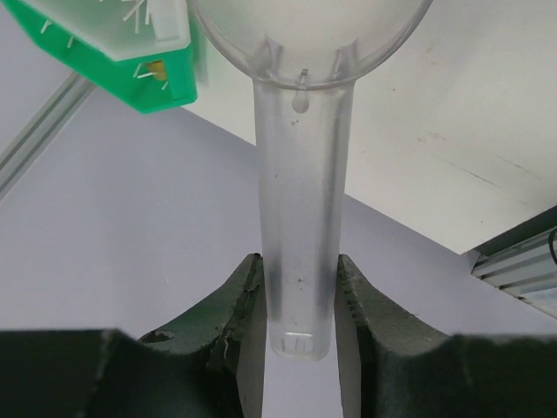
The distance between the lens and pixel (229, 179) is 24.6 inches.
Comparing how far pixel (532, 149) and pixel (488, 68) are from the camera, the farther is pixel (532, 149).
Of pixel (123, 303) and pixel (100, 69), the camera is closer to pixel (100, 69).
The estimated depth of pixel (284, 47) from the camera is 3.4 inches.
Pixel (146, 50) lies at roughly 13.7 inches from the camera.
